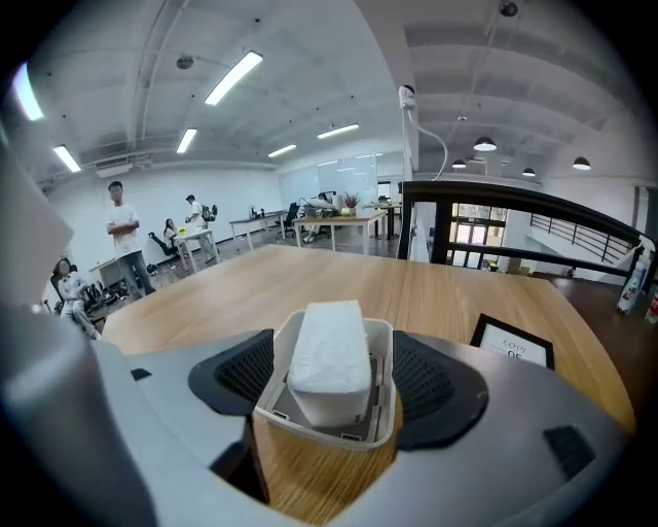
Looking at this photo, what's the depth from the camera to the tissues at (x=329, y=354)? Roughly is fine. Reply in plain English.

Looking through the camera, the tissues at (x=329, y=354) is about 10 cm away.

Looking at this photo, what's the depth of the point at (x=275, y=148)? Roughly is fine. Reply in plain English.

Looking through the camera, the point at (x=275, y=148) is about 534 cm away.

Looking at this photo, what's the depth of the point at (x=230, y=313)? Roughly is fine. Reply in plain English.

Looking through the camera, the point at (x=230, y=313) is about 29 cm away.

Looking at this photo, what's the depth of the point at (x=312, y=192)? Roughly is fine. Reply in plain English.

Looking through the camera, the point at (x=312, y=192) is about 562 cm away.

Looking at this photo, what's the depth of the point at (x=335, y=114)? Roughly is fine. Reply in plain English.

Looking through the camera, the point at (x=335, y=114) is about 360 cm away.

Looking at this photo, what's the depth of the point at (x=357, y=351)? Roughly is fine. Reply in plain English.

Looking through the camera, the point at (x=357, y=351) is about 10 cm away.

